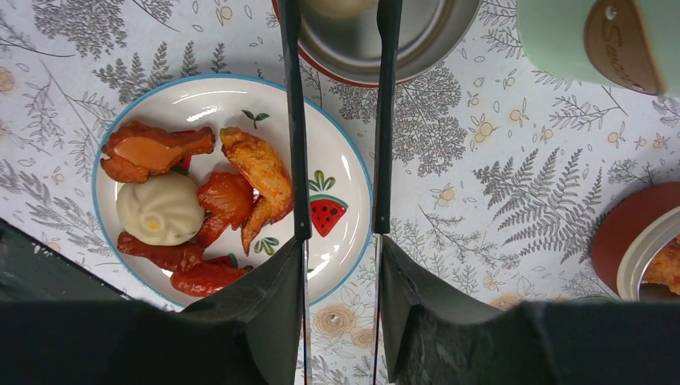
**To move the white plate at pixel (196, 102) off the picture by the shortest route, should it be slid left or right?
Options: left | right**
left

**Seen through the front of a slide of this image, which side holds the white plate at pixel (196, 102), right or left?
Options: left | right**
left

